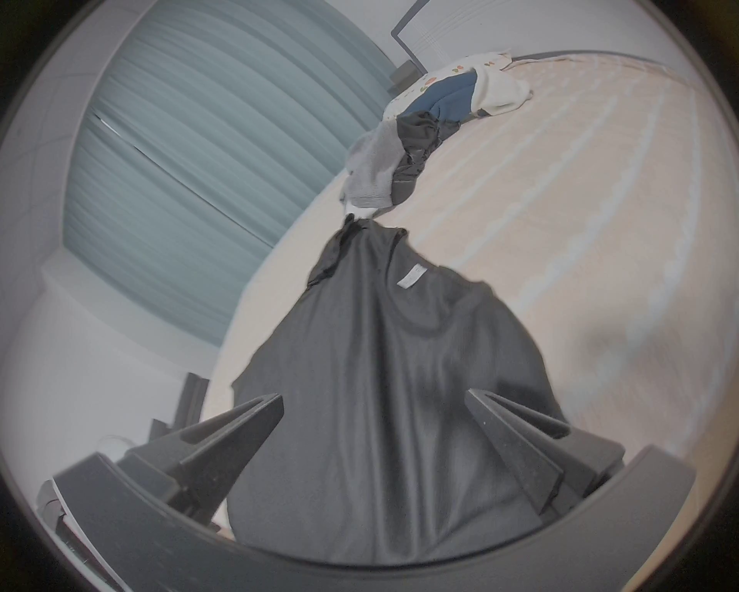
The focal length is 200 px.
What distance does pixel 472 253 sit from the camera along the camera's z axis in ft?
0.597

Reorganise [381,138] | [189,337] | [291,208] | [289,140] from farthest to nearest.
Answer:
[189,337], [291,208], [289,140], [381,138]

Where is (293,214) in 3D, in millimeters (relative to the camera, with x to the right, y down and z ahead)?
(-600, -657, 1471)

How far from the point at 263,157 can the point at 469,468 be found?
173.8cm

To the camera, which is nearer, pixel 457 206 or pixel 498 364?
pixel 498 364

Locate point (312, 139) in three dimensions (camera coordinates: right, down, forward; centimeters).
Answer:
(-39.7, -111.0, 116.3)

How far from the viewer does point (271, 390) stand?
315mm

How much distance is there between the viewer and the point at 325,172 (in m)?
1.330

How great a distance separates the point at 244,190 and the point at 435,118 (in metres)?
1.488

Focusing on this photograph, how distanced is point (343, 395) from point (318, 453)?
74 millimetres

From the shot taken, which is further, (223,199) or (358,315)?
(223,199)

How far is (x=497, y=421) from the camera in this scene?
61 mm

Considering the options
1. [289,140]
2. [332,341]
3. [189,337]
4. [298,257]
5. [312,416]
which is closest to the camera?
[312,416]

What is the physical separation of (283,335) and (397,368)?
0.286 m

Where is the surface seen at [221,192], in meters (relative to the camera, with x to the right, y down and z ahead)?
(-1.132, -0.801, 1.218)

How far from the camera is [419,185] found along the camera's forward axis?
323 mm

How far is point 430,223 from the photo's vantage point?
9.85 inches

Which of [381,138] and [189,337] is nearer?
[381,138]

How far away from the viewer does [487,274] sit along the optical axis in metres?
0.161

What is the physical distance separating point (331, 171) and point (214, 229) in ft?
3.554

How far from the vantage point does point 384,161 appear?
31.7 cm

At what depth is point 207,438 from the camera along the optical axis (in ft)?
0.148

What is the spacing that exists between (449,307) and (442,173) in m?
0.258
